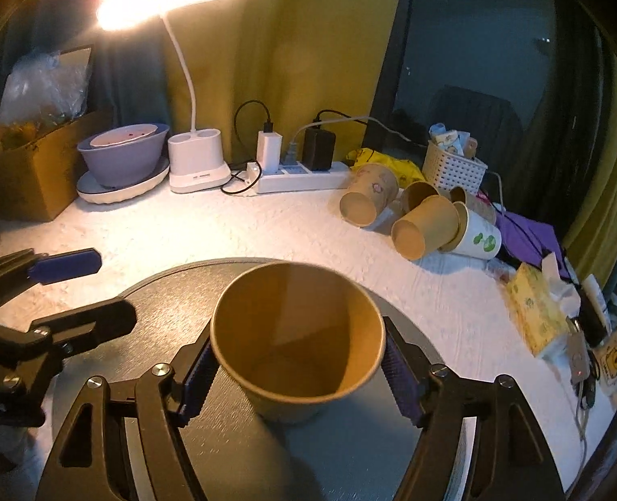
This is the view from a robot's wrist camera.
Please report the distance between the lens and the brown paper cup at (299, 345). Report lengths in centimetres.
=> 15.0 cm
I need the actual distance from the brown paper cup at (299, 345) to the power strip at (299, 175), not the on-screen one. Report lengths in centimetres.
=> 29.1 cm
the power strip at (299, 175) vs the round grey mat at (174, 296), which is further away
=> the power strip
Which of the plate at (117, 194) and the spot at pixel (210, 275) is at the greater distance from the camera?
=> the plate at (117, 194)
Depth of the spot at pixel (157, 383) from the viewer (centimetres)?
=> 6.1 cm
What distance separates the round grey mat at (174, 296) from the plate at (117, 194) (centimetres)?
=> 21.6 cm
